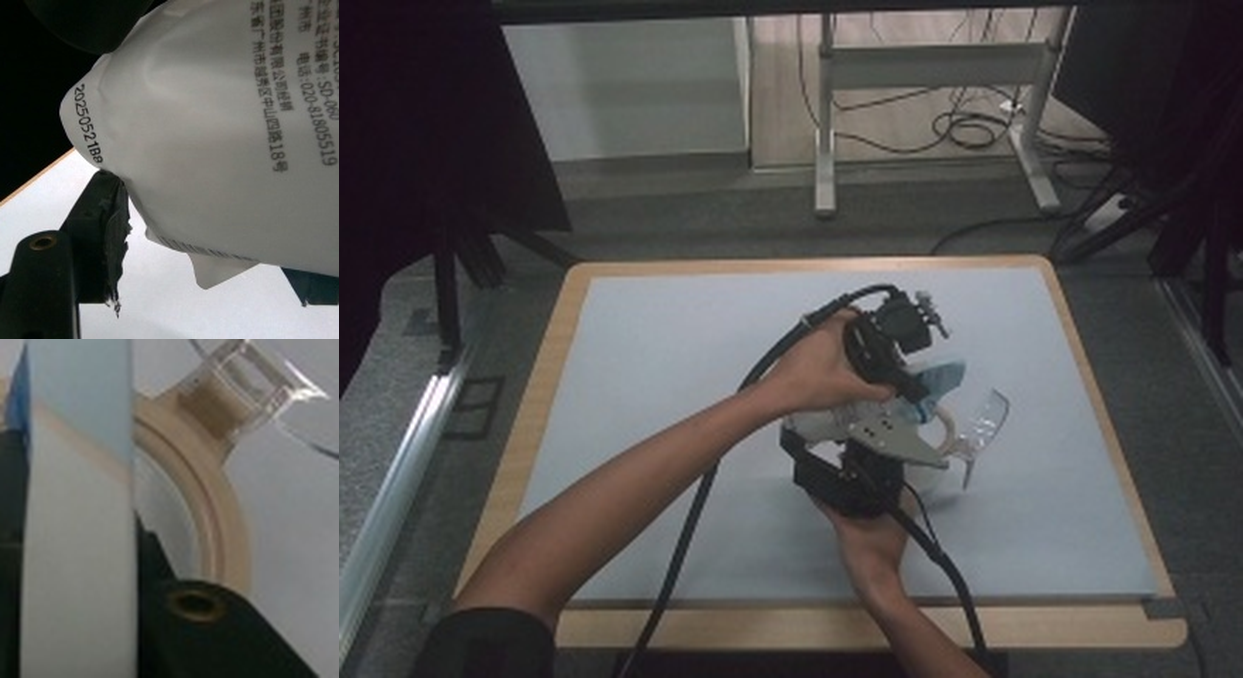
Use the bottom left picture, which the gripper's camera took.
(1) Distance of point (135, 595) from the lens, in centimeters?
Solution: 8.1 centimeters
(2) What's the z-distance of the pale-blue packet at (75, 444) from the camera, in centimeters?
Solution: 8.2 centimeters
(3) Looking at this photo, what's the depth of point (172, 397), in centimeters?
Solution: 16.6 centimeters
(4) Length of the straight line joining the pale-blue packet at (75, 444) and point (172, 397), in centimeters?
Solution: 8.6 centimeters
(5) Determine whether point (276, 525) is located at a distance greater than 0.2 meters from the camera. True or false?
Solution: true
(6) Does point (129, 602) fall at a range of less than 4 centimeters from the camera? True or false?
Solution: false
